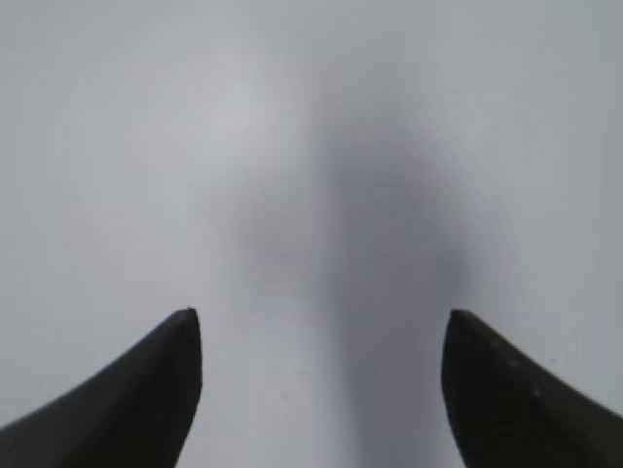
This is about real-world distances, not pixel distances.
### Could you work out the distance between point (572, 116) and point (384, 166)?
11.1 cm

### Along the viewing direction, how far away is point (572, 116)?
27.5 cm

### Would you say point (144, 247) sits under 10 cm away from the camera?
No

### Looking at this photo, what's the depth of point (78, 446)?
6.5 cm

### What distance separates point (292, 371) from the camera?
28.5 cm

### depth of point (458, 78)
26.7 cm

